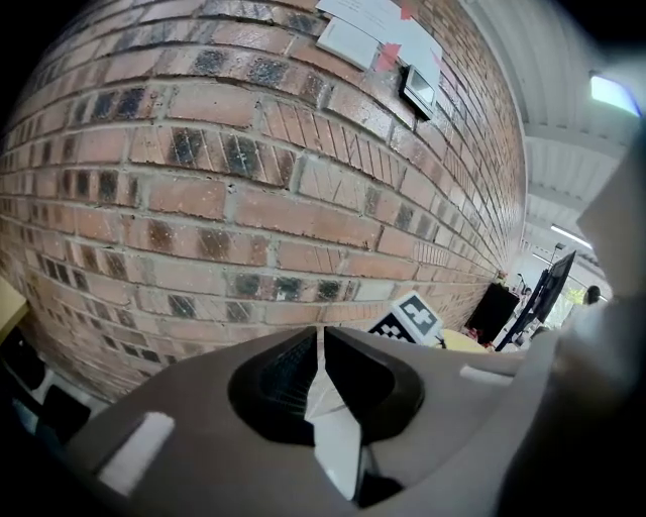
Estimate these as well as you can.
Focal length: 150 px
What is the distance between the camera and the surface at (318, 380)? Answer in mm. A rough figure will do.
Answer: around 446 mm
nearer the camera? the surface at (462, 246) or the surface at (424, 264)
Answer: the surface at (424, 264)
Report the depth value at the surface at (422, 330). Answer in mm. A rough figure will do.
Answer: around 157 mm
